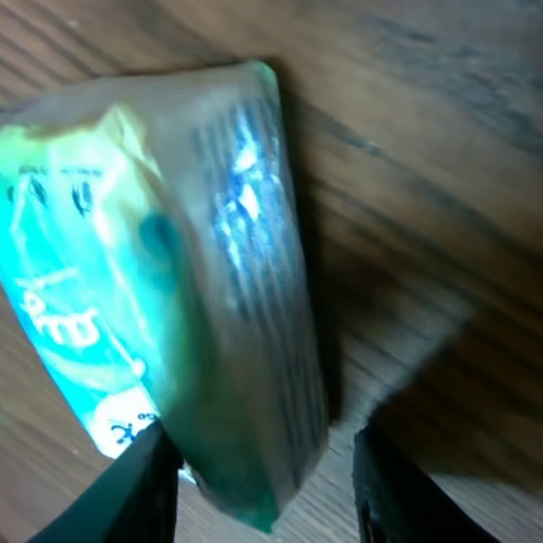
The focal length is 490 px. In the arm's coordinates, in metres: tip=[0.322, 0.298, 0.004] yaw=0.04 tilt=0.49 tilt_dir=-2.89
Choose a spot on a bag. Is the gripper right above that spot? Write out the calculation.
Bag: at (121, 175)
Where the gripper would land: (278, 449)
Gap right in the picture ≈ -0.012 m
Gap up in the picture ≈ 0.060 m
Picture right, in the arm's axes = (cos(yaw), sin(yaw)) = (cos(0.04), sin(0.04)) = (0.999, 0.040)
Picture up, in the arm's axes = (-sin(yaw), cos(yaw)) = (-0.040, 0.999)
Move = gap right × picture right + gap up × picture up = -0.012 × (0.999, 0.040) + 0.060 × (-0.040, 0.999) = (-0.014, 0.059) m
Target = tip + move = (0.322, 0.298) + (-0.014, 0.059) = (0.308, 0.357) m
Length of the move = √((-0.014)² + 0.059²) = 0.061 m
Lined up (within 0.02 m)? 0.061 ≥ 0.02, so no
